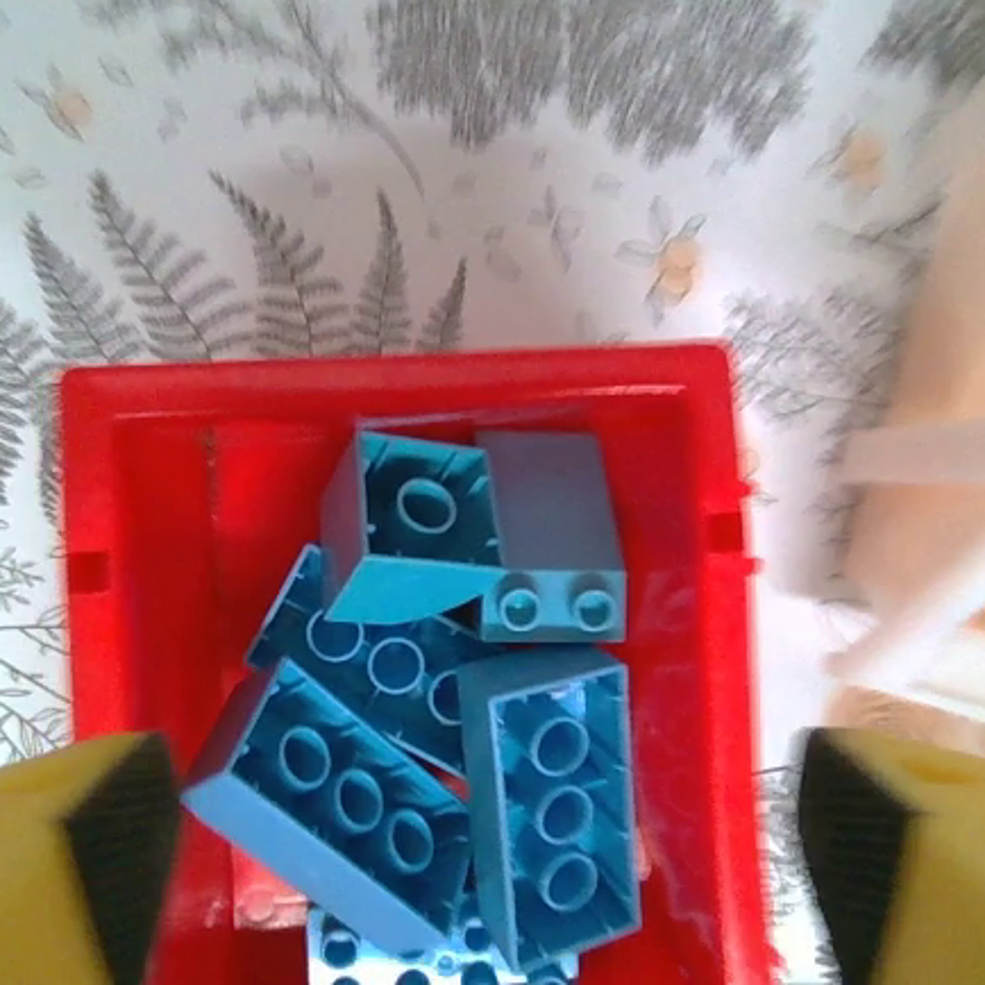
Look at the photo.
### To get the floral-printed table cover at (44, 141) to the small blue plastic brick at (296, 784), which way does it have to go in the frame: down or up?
down

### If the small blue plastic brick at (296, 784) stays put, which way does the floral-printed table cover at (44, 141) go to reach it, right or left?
right

